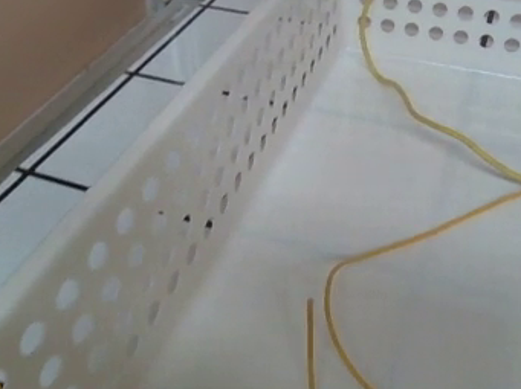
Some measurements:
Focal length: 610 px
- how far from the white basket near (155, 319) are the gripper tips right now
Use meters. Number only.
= 0.133
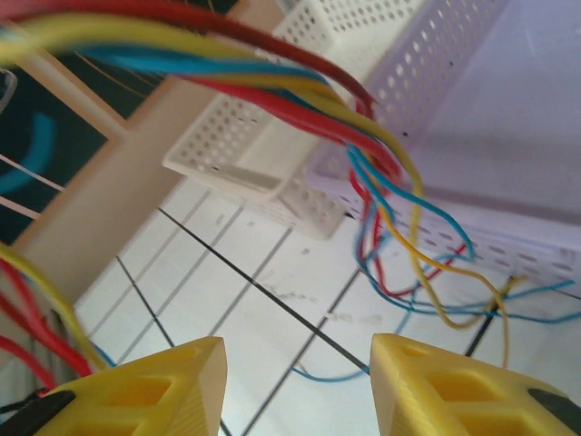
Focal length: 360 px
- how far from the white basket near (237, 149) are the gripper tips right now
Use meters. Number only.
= 0.444
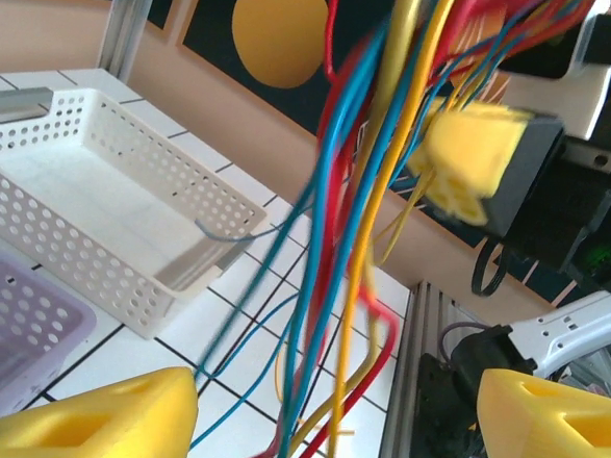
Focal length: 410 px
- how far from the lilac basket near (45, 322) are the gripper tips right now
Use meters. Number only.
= 0.310
